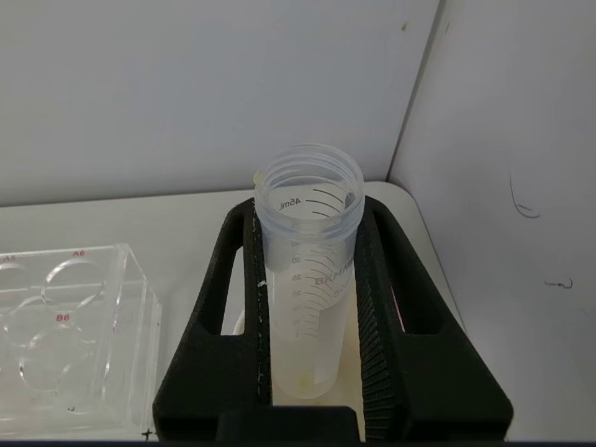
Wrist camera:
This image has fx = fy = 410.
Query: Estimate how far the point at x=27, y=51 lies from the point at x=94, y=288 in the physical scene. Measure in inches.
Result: 6.1
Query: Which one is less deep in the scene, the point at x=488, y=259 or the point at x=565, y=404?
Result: point at x=565, y=404
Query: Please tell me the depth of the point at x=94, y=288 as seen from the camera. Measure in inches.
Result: 7.7
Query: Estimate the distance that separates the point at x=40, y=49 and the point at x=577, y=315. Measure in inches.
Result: 12.2
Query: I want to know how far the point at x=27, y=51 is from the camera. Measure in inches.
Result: 9.2
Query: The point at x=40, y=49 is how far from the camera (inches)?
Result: 9.2
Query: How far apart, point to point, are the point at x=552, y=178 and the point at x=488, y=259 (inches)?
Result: 2.5
